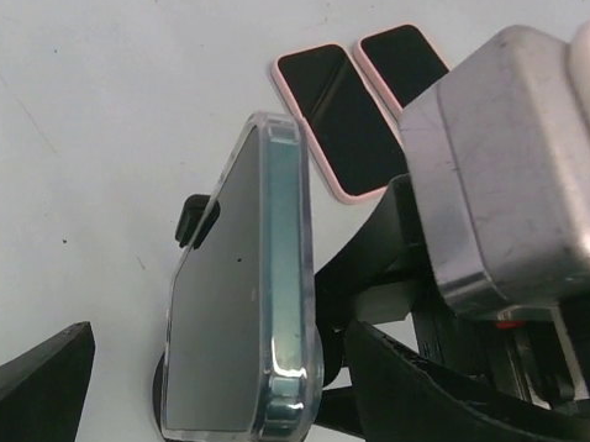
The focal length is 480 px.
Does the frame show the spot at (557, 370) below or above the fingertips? below
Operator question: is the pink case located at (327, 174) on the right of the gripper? yes
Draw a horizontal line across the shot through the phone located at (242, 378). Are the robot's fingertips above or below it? above
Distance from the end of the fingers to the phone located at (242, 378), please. 2 inches
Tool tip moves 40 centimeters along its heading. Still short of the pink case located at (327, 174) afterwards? no
